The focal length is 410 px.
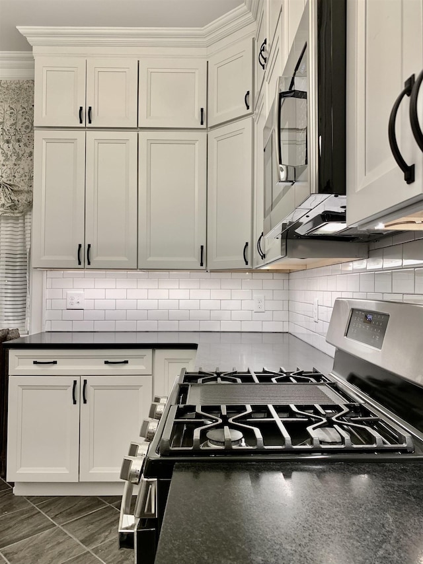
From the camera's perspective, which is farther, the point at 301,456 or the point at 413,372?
the point at 413,372

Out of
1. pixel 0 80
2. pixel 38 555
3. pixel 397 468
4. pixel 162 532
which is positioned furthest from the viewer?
pixel 0 80

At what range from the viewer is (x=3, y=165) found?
9.81ft

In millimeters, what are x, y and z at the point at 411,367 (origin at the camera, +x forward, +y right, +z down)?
(923, 448, 192)

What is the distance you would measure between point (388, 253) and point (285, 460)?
86cm

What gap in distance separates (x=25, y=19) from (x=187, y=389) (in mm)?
2643

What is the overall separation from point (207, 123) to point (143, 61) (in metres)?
0.59

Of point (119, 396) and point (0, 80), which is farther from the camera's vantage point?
point (0, 80)

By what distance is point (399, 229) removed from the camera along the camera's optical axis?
100 centimetres

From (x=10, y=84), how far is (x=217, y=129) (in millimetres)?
1617

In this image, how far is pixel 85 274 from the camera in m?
2.99

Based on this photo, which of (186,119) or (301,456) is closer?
(301,456)

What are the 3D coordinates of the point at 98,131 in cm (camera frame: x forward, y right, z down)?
(271, -74, -99)

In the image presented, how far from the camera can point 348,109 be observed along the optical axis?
0.85 metres

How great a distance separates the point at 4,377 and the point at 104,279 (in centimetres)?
91

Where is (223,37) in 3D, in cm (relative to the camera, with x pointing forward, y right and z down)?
(263, 8, -156)

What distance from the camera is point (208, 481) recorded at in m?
0.69

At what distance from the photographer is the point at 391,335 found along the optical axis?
103 cm

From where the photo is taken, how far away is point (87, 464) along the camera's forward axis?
240 centimetres

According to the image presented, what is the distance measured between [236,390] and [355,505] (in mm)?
642

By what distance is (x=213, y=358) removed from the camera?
6.23ft

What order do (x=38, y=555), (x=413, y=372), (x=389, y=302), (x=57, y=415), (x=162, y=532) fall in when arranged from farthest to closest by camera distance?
(x=57, y=415) → (x=38, y=555) → (x=389, y=302) → (x=413, y=372) → (x=162, y=532)

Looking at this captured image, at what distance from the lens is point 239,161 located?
8.46ft
